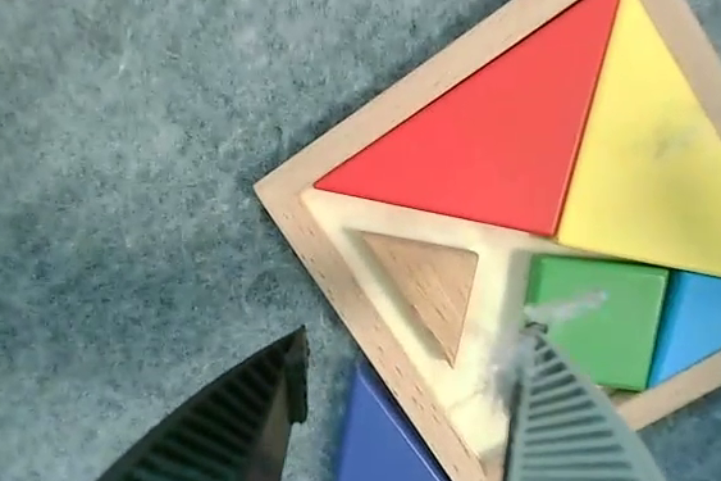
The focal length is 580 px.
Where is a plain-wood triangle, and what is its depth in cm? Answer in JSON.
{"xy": [428, 286], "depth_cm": 17.1}
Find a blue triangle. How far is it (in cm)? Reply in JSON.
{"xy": [395, 461], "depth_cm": 17.5}
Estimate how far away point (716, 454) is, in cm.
17.3
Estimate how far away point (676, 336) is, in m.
0.16
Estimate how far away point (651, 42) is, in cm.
15.0
